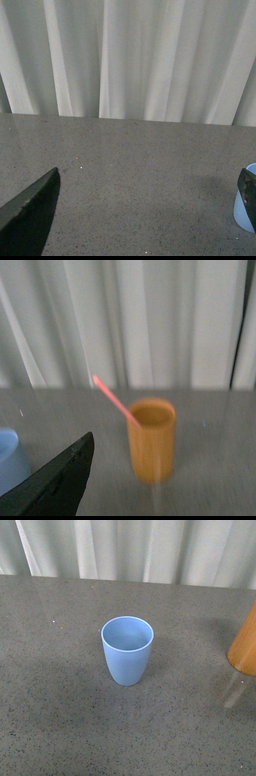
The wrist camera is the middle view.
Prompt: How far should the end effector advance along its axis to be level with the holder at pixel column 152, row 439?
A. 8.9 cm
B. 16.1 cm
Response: B

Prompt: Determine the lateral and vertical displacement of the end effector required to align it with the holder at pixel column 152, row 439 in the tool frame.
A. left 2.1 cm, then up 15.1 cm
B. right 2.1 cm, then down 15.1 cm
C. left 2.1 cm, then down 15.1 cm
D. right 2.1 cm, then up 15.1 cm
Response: C

